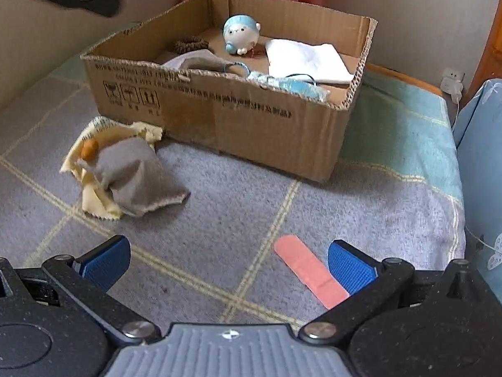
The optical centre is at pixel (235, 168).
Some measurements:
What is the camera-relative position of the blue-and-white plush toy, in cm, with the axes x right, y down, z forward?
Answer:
(1.5, -17.4, 35.6)
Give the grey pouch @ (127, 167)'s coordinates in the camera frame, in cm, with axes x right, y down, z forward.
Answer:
(-8.1, -0.1, 23.2)
